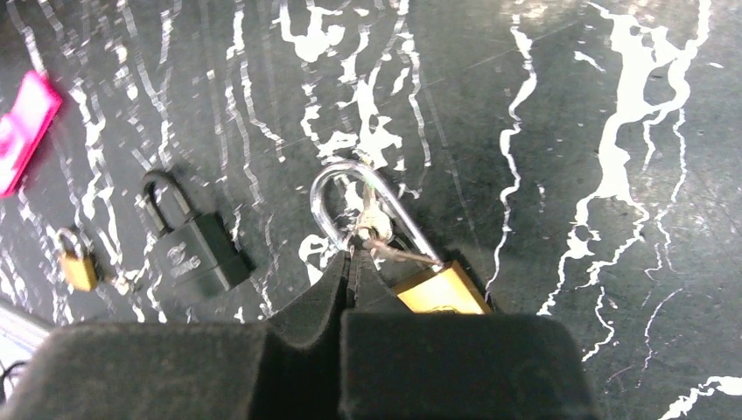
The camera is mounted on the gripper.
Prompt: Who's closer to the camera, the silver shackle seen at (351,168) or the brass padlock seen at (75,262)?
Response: the silver shackle

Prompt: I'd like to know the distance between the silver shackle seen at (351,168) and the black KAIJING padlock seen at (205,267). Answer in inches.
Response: 4.5 inches

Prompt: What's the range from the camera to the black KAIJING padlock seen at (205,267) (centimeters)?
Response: 22.7 centimeters

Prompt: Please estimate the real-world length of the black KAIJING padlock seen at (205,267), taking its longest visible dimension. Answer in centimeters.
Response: 8.9 centimeters

